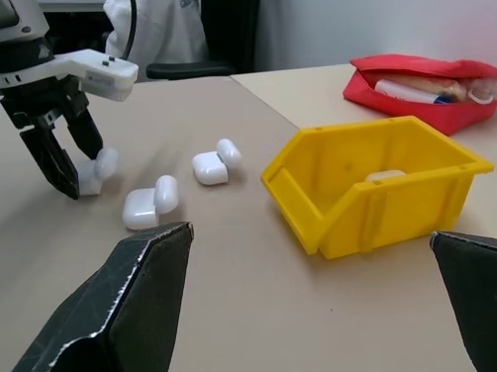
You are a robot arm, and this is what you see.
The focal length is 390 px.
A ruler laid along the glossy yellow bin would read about 18.9 centimetres.
